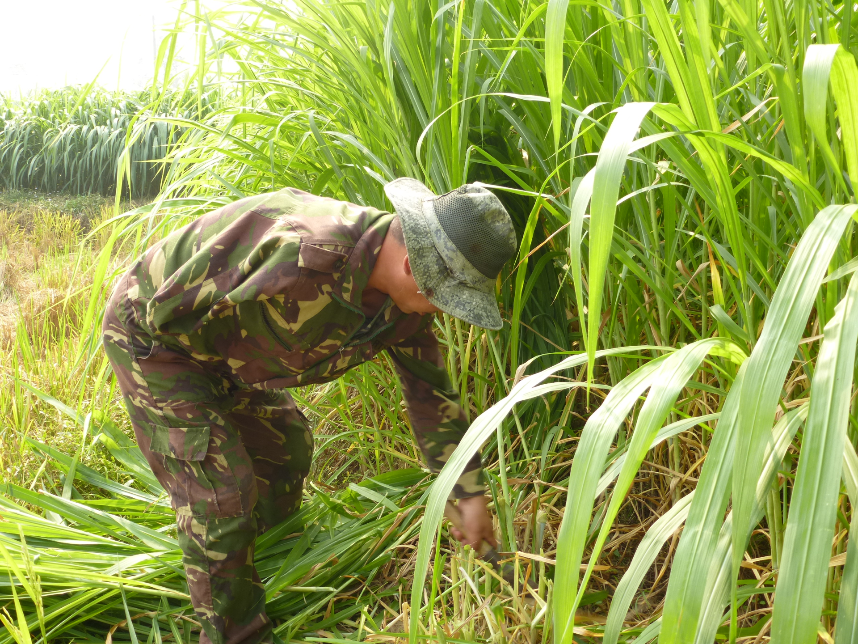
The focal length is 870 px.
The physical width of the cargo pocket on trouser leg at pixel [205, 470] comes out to 0.17 m.
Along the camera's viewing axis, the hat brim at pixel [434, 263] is 1.46 m out.
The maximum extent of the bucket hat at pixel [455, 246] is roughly 0.28 m.
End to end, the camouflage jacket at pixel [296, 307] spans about 0.71 m.
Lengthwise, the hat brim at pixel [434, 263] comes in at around 0.29 m.
